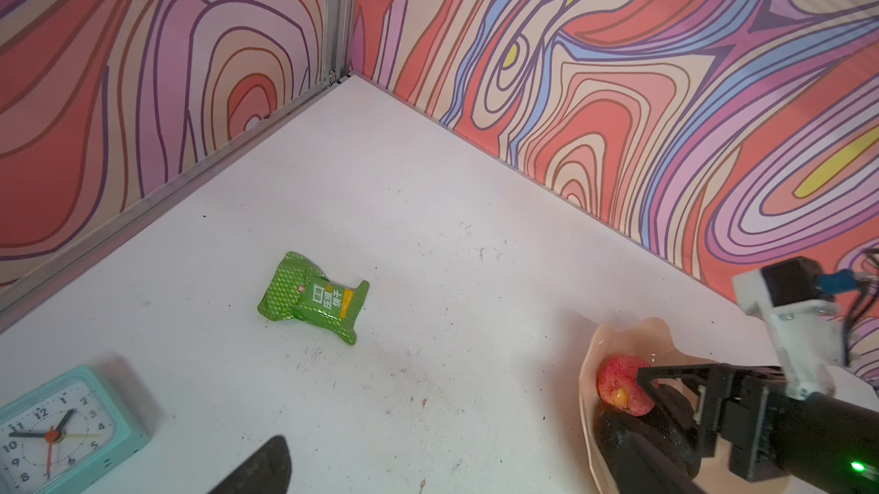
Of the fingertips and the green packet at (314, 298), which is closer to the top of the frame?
the green packet at (314, 298)
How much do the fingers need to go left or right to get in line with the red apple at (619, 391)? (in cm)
right: 18.6
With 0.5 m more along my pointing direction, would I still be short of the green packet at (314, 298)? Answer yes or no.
no
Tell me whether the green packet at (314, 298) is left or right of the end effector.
left
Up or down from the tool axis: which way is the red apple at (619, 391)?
down
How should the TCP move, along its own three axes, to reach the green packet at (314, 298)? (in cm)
left: 12.5 / down: 7.4 / forward: 20.7
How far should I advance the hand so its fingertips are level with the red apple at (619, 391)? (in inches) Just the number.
7.8
